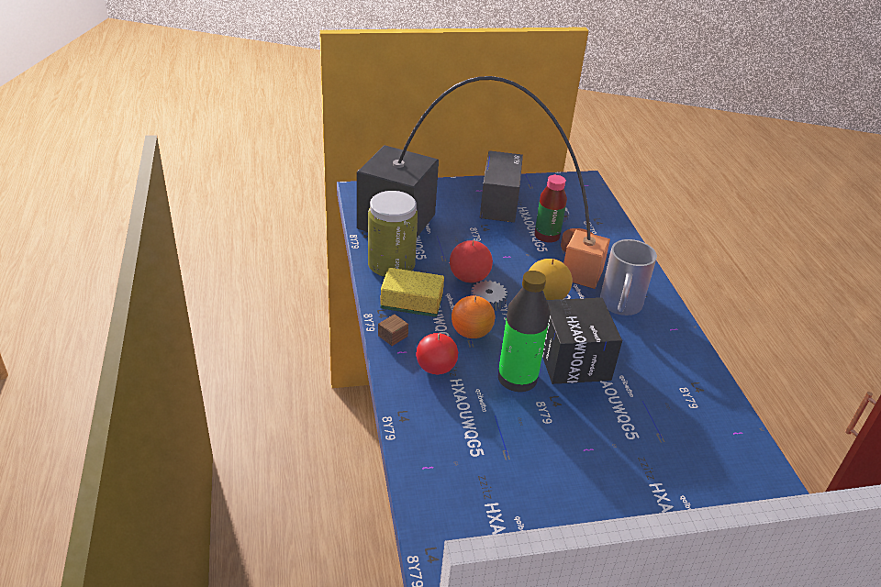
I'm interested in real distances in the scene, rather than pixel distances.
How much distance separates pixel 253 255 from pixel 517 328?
171.5 cm

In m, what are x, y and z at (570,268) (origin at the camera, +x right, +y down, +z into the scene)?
(0.214, -0.042, 1.339)

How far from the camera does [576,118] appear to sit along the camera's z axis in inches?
139.75

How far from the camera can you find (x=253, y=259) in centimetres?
261.8

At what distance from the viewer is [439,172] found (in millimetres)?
1828

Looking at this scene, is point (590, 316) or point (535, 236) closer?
point (590, 316)

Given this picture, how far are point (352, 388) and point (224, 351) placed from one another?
38.9 cm

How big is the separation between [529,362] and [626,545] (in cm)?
53.7

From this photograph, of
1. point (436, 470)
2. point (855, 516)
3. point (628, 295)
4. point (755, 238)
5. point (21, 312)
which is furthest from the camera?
point (755, 238)

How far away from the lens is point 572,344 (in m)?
1.119

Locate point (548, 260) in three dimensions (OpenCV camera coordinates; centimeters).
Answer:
(17.1, -5.2, 128.7)

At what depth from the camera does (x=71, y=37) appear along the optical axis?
3.850m

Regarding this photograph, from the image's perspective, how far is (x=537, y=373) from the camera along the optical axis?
3.752 feet

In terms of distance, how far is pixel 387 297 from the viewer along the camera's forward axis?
1.256m

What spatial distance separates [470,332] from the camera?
3.937ft

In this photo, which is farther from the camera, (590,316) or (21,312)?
(21,312)

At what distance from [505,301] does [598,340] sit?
0.214 m
